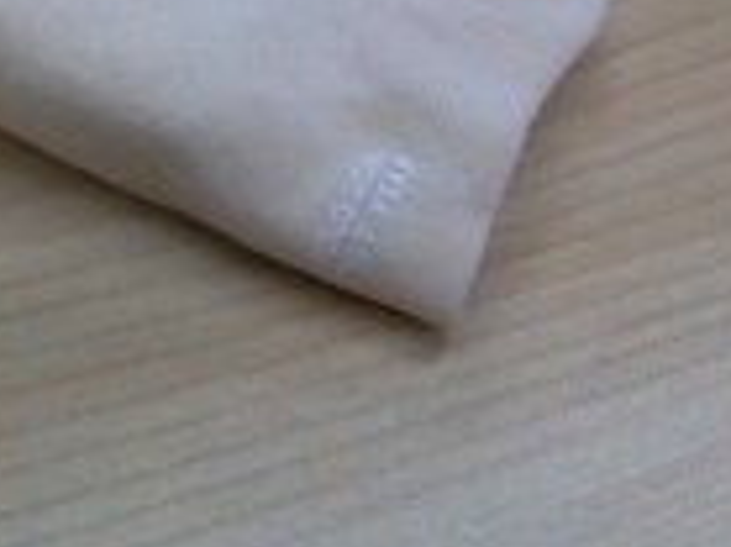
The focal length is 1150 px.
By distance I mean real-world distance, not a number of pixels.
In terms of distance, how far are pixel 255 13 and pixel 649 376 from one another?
7.6 cm

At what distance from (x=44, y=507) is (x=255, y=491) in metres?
0.03

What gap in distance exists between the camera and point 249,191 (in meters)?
0.15

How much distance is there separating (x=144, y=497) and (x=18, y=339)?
0.092 feet

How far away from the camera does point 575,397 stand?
15.5cm

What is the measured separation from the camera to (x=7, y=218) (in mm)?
161

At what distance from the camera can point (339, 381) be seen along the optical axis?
15.2 centimetres

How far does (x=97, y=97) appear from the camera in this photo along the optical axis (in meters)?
0.15

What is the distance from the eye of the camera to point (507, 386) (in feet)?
0.51

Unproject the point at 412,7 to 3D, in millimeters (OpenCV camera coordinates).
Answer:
(7, -41, 172)

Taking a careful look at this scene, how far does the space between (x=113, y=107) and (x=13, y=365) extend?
0.04 metres

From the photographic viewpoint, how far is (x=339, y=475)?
0.472 feet

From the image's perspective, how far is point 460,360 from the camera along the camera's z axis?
6.14 inches

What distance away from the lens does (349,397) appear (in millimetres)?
151

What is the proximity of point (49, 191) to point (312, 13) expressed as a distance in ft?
0.15

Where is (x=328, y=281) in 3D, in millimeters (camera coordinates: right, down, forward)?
(-5, 1, 155)

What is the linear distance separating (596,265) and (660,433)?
0.03 metres

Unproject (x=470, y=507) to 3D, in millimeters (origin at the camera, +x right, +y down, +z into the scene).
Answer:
(13, 29, 143)
